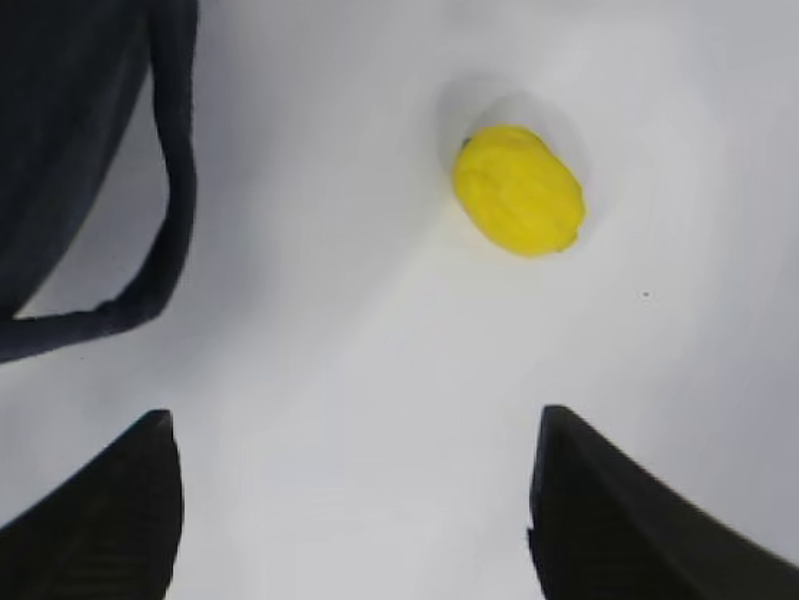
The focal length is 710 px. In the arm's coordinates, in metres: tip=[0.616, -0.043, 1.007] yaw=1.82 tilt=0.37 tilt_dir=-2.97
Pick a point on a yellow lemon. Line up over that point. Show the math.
Yellow lemon: at (519, 193)
Where the gripper would land: (331, 334)
Offset right in the image ~ 0.081 m
Offset up in the image ~ 0.064 m
Image right, in the arm's axes = (cos(yaw), sin(yaw)) = (cos(1.82), sin(1.82)) = (-0.247, 0.969)
Image up, in the arm's axes = (-sin(yaw), cos(yaw)) = (-0.969, -0.247)
Move = offset right * image right + offset up * image up = 0.081 * (-0.247, 0.969) + 0.064 * (-0.969, -0.247) = (-0.082, 0.063) m
New position = tip + move = (0.616, -0.043) + (-0.082, 0.063) = (0.534, 0.020) m
Distance to move = sqrt((-0.082)**2 + 0.063**2) = 0.103 m
Lined up already (within 0.02 m)? 0.103 >= 0.02, so no
